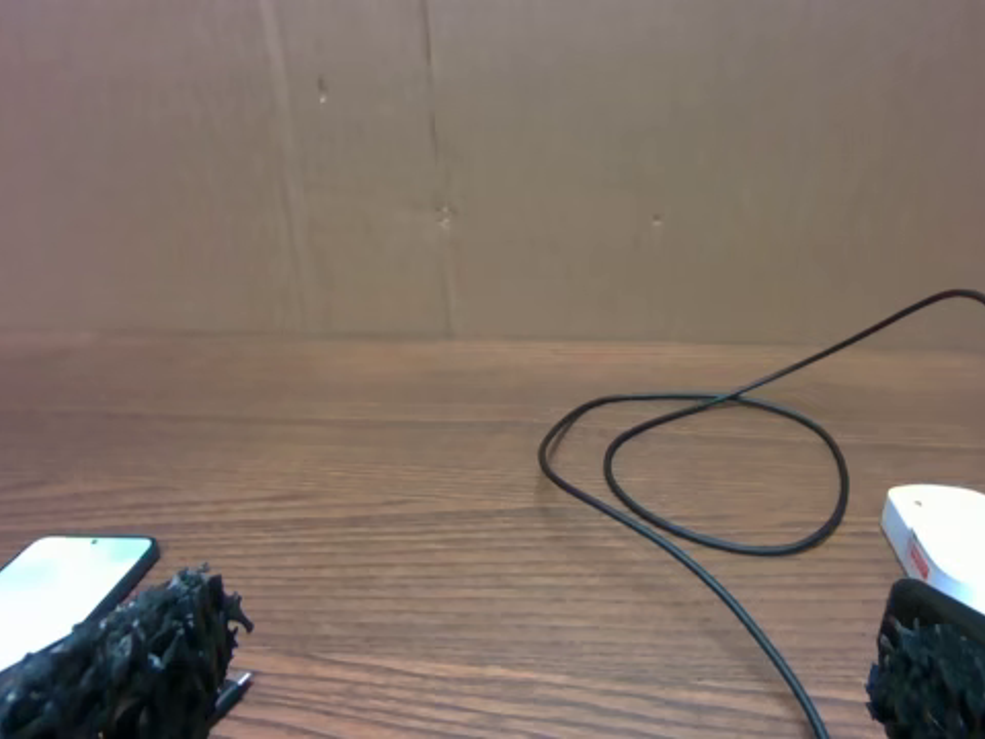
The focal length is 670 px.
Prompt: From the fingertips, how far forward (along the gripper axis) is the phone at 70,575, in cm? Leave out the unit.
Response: 19.8

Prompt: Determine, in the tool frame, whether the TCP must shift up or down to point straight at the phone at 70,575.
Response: down

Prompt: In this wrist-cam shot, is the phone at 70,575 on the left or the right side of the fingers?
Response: left

